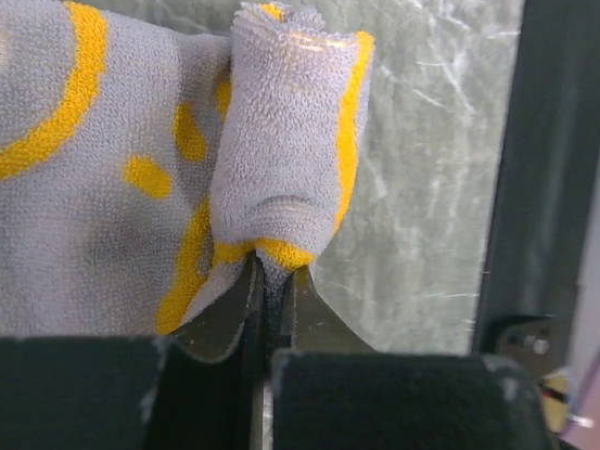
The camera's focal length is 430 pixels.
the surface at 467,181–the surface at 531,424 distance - 0.222 metres.
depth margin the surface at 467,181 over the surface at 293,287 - 0.124 metres.
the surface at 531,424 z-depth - 0.031 metres.
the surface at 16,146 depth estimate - 0.110 metres.
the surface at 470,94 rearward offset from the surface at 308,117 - 0.110 metres.
